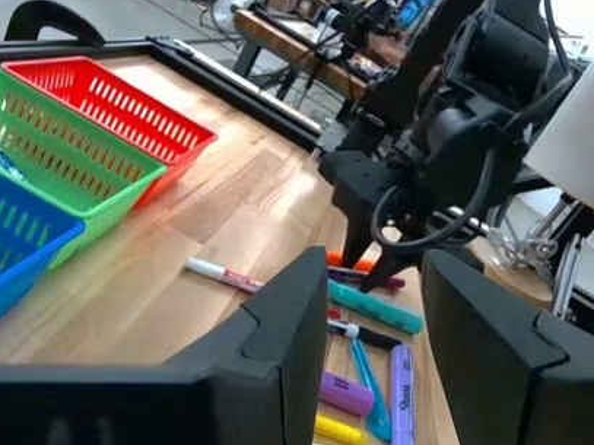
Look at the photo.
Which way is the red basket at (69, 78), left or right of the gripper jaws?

Left, no doubt.

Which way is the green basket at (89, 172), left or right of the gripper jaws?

Left, no doubt.

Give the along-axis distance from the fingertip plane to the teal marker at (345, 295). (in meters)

Around 0.285 meters to go.

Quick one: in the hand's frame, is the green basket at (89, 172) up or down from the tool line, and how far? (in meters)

Move the gripper 0.058 meters down.

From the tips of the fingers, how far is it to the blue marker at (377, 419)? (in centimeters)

Close to 26.0 centimeters.

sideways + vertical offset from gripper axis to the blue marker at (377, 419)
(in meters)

The gripper should go 0.015 meters right and 0.206 meters down.

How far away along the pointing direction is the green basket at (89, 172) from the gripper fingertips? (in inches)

Looks like 10.0 inches.

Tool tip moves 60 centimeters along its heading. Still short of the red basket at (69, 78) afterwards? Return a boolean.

false

